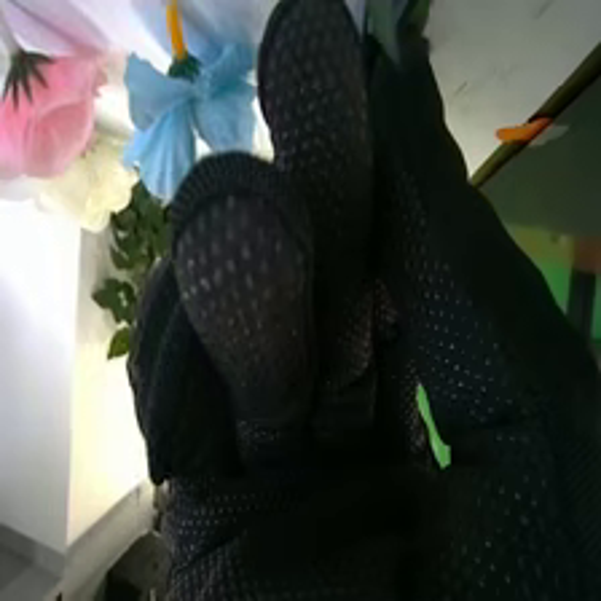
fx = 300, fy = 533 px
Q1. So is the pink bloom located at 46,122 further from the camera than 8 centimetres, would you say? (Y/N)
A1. Y.

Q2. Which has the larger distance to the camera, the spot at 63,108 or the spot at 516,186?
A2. The spot at 516,186.

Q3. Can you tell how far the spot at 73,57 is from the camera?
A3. 11.5 centimetres.

